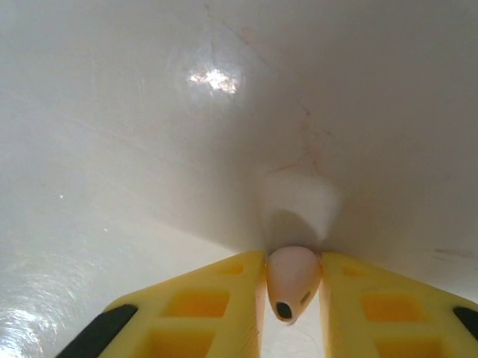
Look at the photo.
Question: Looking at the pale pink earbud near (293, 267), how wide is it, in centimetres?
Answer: It's about 1.2 centimetres across.

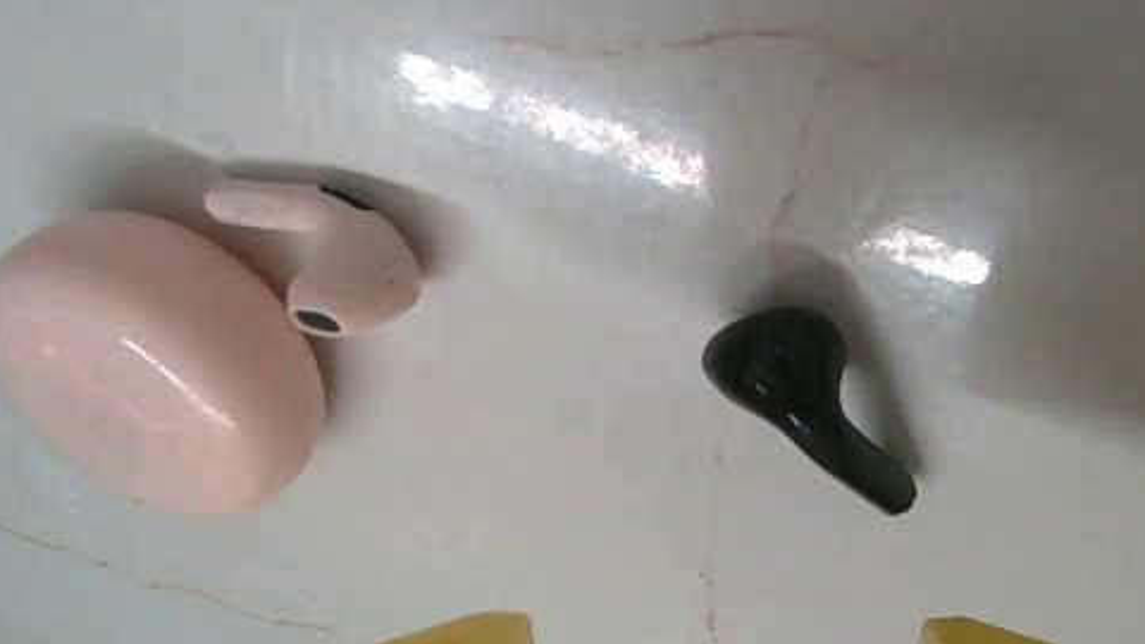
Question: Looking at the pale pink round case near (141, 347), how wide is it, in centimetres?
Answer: It's about 4.7 centimetres across.

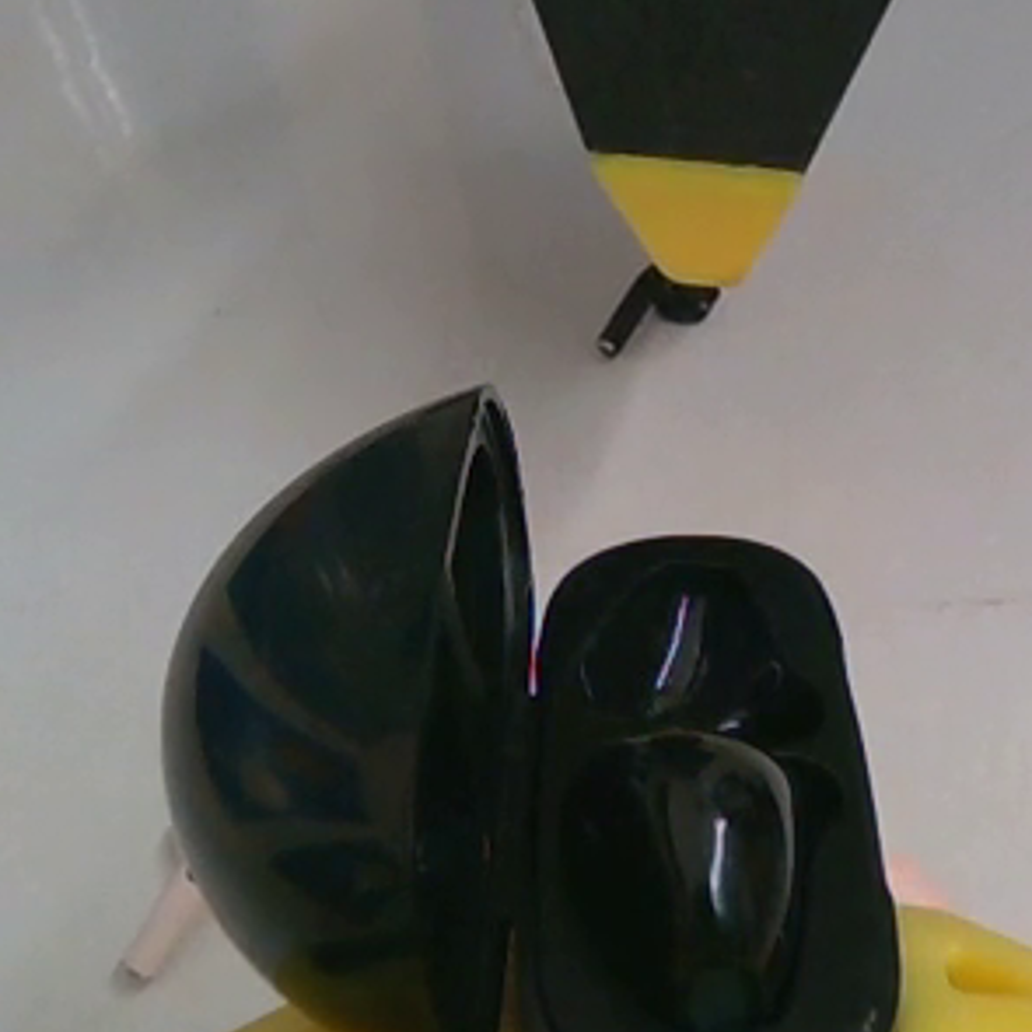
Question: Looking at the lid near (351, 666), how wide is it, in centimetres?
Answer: It's about 2.1 centimetres across.

